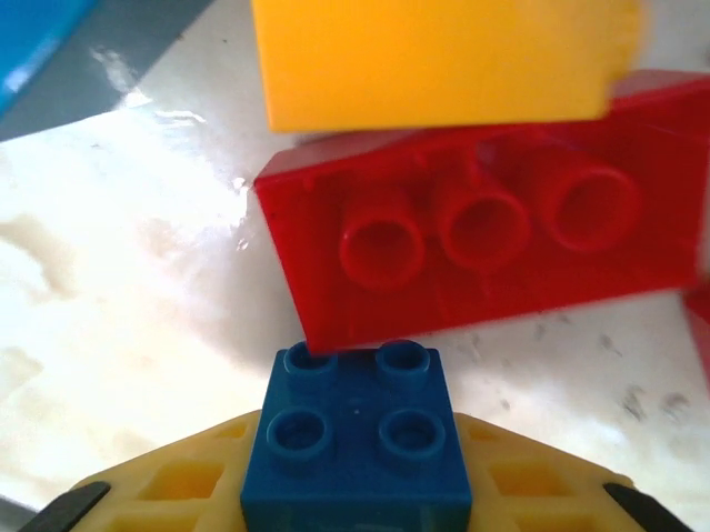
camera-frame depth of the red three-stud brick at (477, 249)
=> 2.6 in
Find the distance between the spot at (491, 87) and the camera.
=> 1.8 in
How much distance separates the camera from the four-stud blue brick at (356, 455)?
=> 2.6 in
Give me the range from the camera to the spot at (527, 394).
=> 4.2 in
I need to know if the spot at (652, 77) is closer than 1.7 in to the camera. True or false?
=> false
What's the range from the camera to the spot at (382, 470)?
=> 2.5 in
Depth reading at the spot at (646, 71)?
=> 2.7 in
